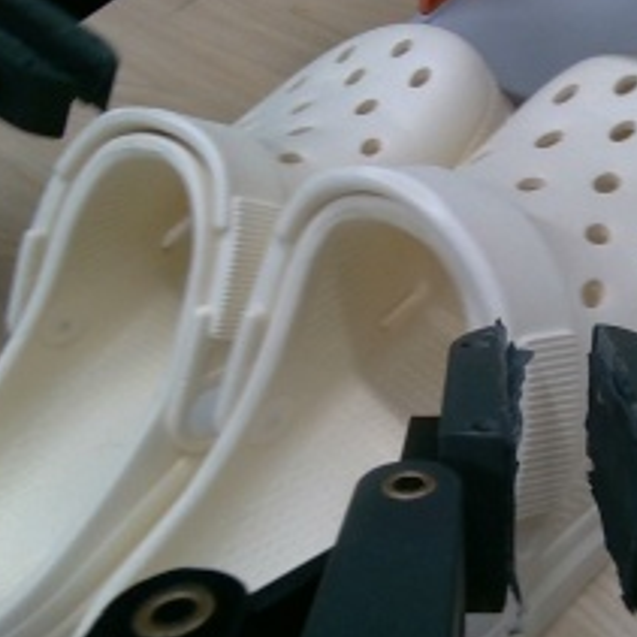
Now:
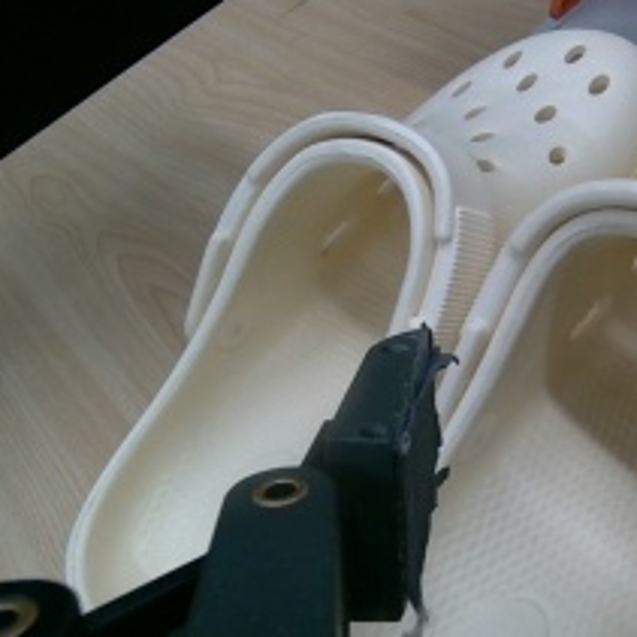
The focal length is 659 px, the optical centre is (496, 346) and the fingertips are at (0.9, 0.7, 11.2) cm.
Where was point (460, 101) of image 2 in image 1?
[293, 95]
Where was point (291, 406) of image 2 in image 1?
[126, 398]
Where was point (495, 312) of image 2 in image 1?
[270, 297]
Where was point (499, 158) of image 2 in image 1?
[310, 150]
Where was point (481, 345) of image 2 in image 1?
[260, 330]
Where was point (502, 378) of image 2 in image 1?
[286, 361]
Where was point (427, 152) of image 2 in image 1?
[204, 145]
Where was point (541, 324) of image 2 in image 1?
[329, 308]
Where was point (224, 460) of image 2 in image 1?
[53, 456]
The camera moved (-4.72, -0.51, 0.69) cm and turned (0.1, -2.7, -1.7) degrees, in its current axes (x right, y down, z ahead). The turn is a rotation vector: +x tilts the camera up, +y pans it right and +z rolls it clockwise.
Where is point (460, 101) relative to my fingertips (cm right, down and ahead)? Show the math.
In image 1: (293, 95)
Lens distortion: small
With the camera's turn undone = (293, 95) rotated by (-0.1, 2.7, 1.7) degrees = (334, 94)
Disparity in x = 334 - 460 = -126 px
Pixels from centre = 334 - 496 = -162 px
Depth = (focal length * move right - pixels from centre * move ahead) / disparity = (659 * (-4.72) - (-162) * 0.69) / (-126) = (-3110.48 - (-111.78)) / (-126) = -2998.7 / (-126) = 23.8 cm
Right of the camera = (x - centre x) * depth / focal length = (460 - 496) * 23.8 / 659 = -1.3 cm
Down from the camera = (y - centre y) * depth / focal length = (101 - 346) * 23.8 / 659 = -8.8 cm
From the fingertips = (right, down, depth) - fingertips = (-1.3, -8.8, 23.8) - (0.9, 0.7, 11.2) = (-2.2, -9.5, 12.6) cm
If I closed now, would that point be between the fingertips? no
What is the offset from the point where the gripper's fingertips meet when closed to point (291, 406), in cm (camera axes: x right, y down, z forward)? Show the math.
In image 1: (126, 398)
Lens distortion: small
With the camera's turn undone = (126, 398) rotated by (-0.1, 2.7, 1.7) degrees = (164, 388)
Disparity in x = 164 - 291 = -127 px
Pixels from centre = 164 - 496 = -332 px
Depth = (focal length * move right - pixels from centre * move ahead) / disparity = (659 * (-4.72) - (-332) * 0.69) / (-127) = (-3110.48 - (-229.08)) / (-127) = -2881.4 / (-127) = 22.7 cm
Right of the camera = (x - centre x) * depth / focal length = (291 - 496) * 22.7 / 659 = -7.1 cm
Down from the camera = (y - centre y) * depth / focal length = (406 - 346) * 22.7 / 659 = 2.1 cm
From the fingertips = (right, down, depth) - fingertips = (-7.1, 2.1, 22.7) - (0.9, 0.7, 11.2) = (-8.0, 1.4, 11.5) cm
If I closed now, would that point be between the fingertips? no
